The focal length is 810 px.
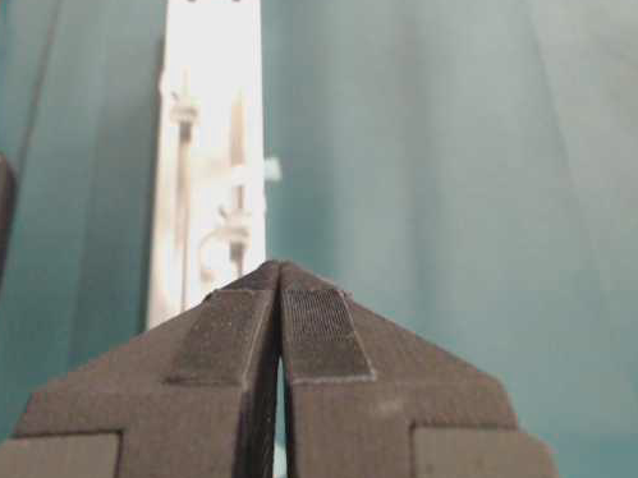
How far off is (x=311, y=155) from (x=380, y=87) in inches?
3.01

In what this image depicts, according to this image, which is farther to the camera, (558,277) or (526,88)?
(526,88)

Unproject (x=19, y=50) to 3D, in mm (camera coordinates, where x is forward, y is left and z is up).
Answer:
(542, 201, 127)

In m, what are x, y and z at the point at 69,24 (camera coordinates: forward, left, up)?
(0.559, 0.172, 0.148)

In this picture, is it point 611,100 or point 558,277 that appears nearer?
point 558,277

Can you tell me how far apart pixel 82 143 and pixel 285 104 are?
131 mm

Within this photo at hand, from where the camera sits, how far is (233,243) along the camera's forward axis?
17.27 inches

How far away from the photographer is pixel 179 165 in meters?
0.473

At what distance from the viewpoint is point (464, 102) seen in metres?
0.537

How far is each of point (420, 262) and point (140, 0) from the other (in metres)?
0.284

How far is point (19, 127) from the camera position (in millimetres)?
502

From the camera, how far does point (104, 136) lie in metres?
0.502

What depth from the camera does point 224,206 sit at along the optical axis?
45.5cm

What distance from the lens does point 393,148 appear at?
20.09 inches

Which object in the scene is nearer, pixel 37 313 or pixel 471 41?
pixel 37 313

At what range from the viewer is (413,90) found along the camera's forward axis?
541 mm

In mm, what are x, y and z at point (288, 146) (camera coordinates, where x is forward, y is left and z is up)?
(506, 19, 58)

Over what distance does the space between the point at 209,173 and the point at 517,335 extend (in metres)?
0.195

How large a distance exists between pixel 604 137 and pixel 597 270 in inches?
4.15

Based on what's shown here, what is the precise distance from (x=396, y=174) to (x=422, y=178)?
0.016 metres

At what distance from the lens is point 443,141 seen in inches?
20.33
